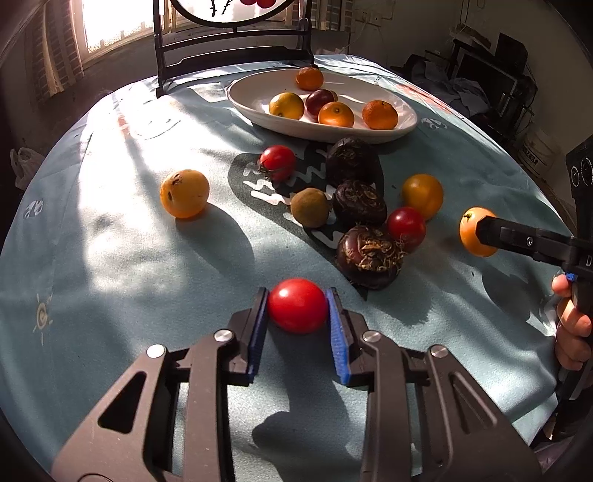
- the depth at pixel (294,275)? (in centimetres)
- about 13.9 cm
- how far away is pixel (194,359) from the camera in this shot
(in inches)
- about 2.5 in
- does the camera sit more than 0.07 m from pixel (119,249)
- yes
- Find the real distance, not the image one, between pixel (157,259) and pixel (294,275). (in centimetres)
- about 9.7 cm
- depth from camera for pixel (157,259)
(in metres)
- about 0.138 m
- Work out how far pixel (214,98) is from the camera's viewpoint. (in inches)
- about 12.3 in
